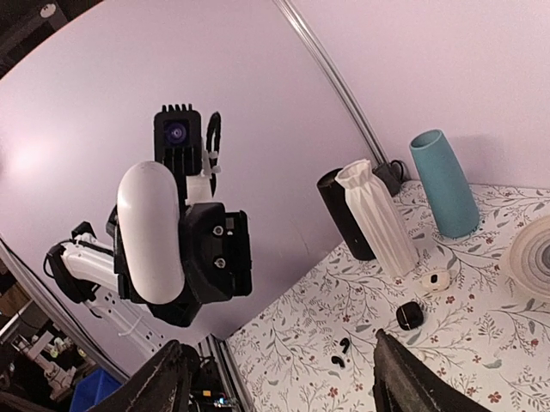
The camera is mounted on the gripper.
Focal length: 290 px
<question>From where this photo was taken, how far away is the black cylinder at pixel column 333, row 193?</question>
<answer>Its depth is about 59.5 cm.</answer>
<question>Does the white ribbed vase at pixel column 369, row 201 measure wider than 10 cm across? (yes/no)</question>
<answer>No.</answer>
